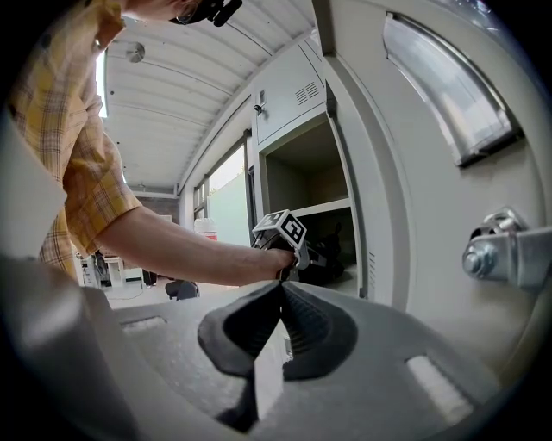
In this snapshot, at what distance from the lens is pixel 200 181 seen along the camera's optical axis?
3.227m

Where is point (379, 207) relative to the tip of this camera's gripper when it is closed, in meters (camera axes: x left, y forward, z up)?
(-0.114, 0.010, 0.064)

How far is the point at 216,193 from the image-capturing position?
8.014 feet

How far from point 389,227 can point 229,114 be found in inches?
84.88

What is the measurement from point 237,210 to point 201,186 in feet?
7.064

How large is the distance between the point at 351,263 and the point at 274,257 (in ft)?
1.246

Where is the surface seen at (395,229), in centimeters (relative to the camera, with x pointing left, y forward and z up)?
(-10.0, 8.8, -1.0)

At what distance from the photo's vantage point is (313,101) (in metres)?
0.269

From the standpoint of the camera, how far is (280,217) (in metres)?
0.239

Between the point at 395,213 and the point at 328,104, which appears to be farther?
the point at 328,104

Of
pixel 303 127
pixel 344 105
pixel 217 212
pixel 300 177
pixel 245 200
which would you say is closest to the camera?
pixel 344 105

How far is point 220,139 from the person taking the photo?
1.813 metres

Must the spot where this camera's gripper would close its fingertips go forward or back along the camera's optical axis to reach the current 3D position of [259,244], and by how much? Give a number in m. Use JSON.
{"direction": "forward", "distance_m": 0.158}

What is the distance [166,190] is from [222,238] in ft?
10.778

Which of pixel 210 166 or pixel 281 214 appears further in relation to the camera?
pixel 210 166

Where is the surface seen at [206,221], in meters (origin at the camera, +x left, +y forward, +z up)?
(0.772, 1.312, -0.043)

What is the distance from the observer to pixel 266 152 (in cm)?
40.4

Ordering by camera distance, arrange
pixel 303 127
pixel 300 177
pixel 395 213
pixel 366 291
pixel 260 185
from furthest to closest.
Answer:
pixel 300 177, pixel 260 185, pixel 303 127, pixel 366 291, pixel 395 213

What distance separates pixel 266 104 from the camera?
38.8 centimetres

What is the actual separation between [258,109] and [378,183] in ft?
1.570

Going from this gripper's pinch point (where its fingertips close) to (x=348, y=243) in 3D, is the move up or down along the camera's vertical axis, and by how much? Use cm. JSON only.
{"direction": "down", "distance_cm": 7.3}

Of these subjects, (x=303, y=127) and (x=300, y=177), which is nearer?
(x=303, y=127)

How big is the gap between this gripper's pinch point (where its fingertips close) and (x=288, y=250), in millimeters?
141

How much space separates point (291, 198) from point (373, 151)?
1.409 ft

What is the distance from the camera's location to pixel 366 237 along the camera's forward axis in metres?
0.206

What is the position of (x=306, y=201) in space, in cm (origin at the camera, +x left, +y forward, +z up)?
(-14.5, 63.9, 8.4)

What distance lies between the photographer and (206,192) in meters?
2.806
